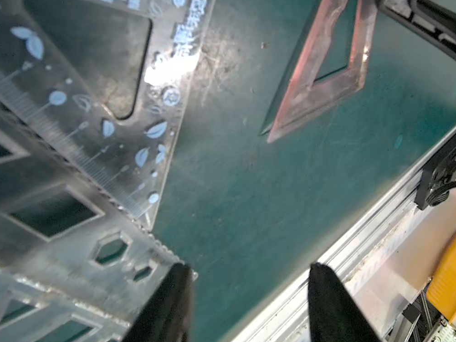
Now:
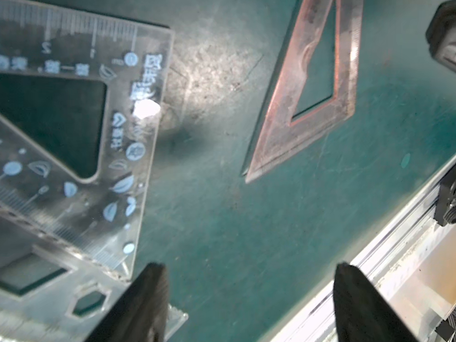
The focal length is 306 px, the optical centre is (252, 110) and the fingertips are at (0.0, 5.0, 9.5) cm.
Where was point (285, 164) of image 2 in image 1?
[299, 131]
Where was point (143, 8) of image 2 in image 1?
out of view
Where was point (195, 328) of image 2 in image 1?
[202, 289]
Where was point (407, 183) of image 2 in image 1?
[396, 164]
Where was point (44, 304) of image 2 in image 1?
[70, 248]
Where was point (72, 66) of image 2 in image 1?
out of view
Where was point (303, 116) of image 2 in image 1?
[321, 83]
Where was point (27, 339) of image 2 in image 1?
[49, 283]
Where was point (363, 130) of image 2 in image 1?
[367, 105]
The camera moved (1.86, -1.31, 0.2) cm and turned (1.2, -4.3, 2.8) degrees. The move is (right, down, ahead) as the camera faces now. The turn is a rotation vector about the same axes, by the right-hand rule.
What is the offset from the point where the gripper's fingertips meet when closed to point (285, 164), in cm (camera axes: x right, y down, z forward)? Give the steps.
Match in image 1: (299, 131)
Lens distortion: small
Corrected for the turn = (299, 131) rotated by (-1.2, 4.3, -2.8) degrees = (324, 135)
Parallax in x = 324 - 285 = 39 px
Pixels from centre = 324 - 252 = 72 px
Depth = (focal length * move right - pixels from centre * move ahead) / parallax = (306 * 1.86 - 72 * 0.2) / 39 = (569.16 - 14.4) / 39 = 554.76 / 39 = 14.2 cm
Right of the camera = (x - centre x) * depth / focal length = (285 - 252) * 14.2 / 306 = 1.5 cm
Down from the camera = (y - centre y) * depth / focal length = (164 - 110) * 14.2 / 306 = 2.5 cm
From the fingertips = (right, down, depth) - fingertips = (1.5, 2.5, 14.2) - (0.0, 5.0, 9.5) = (1.5, -2.5, 4.7) cm
Is that point where the fingertips would close? no
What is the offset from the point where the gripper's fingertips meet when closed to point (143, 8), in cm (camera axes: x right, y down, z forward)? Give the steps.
Match in image 1: out of view, so can't triangulate
Depth by eye ≈ 8.4 cm
Right of the camera ≈ -3.0 cm
Down from the camera ≈ -2.6 cm
From the fingertips = (right, down, depth) - fingertips = (-3.0, -2.6, 8.4) - (0.0, 5.0, 9.5) = (-3.0, -7.6, -1.1) cm
Is that point where the fingertips would close? no
